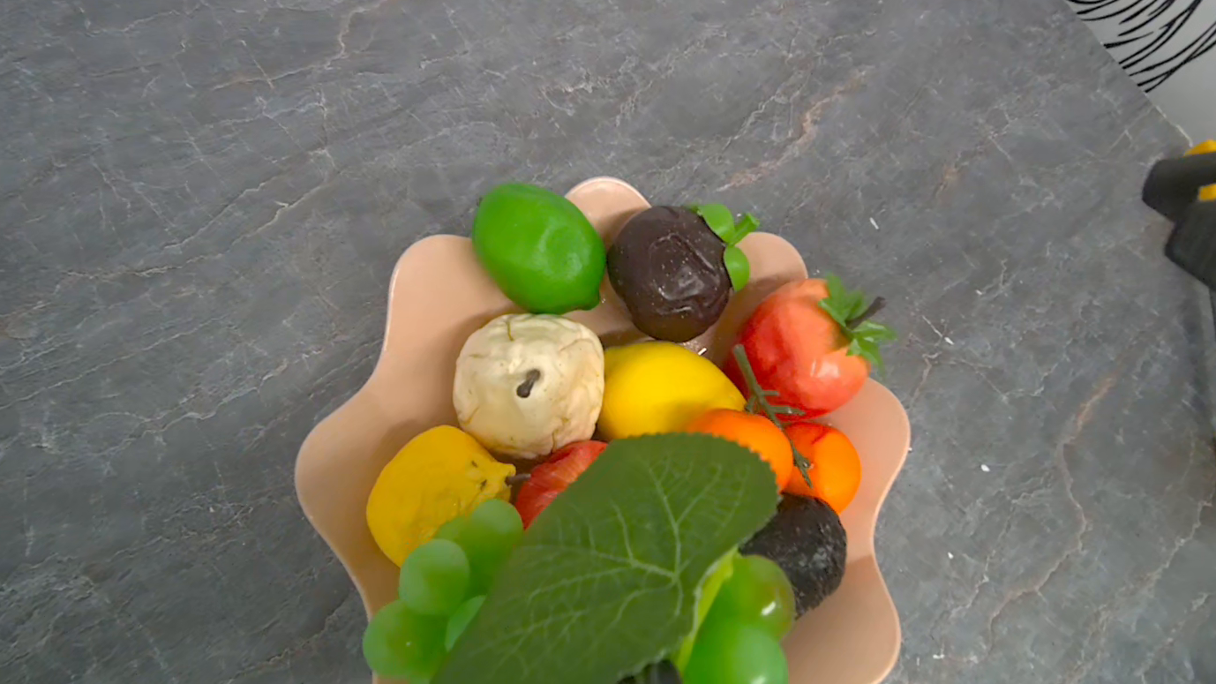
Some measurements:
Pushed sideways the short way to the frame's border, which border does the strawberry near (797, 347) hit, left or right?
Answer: Right.
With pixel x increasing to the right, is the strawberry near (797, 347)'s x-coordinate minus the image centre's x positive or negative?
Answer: Positive.
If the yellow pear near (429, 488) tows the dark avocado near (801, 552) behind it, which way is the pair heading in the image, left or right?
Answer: Left.
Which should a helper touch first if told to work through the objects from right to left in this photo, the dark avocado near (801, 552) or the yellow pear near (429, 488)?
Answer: The dark avocado.
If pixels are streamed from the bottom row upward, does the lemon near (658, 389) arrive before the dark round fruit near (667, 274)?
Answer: Yes.
